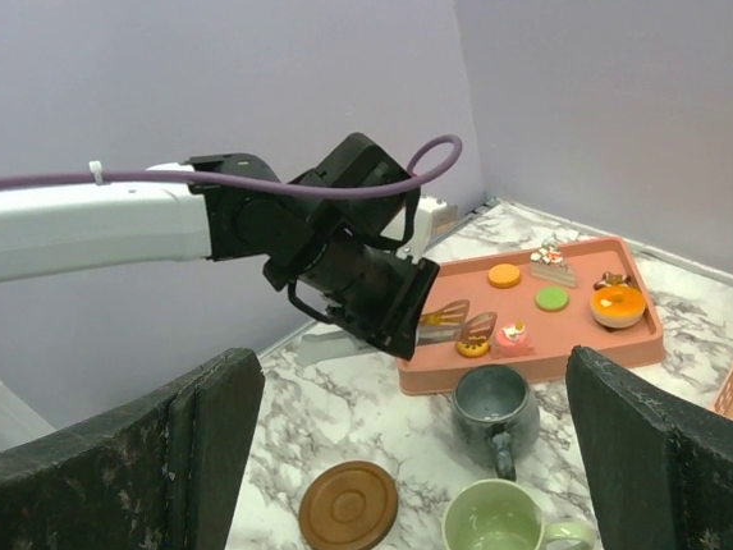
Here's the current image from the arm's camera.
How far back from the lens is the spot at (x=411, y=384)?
70.4 centimeters
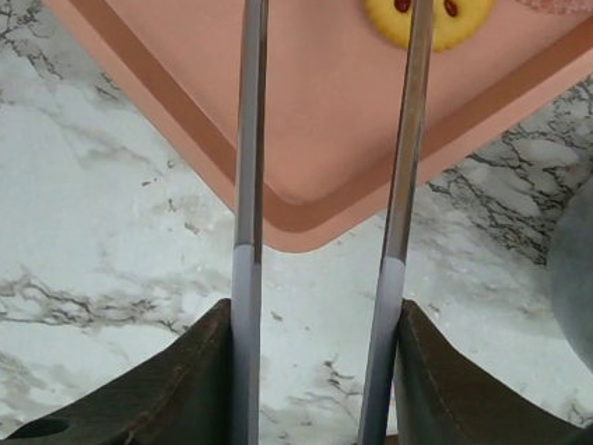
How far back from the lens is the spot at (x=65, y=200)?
26.2 centimeters
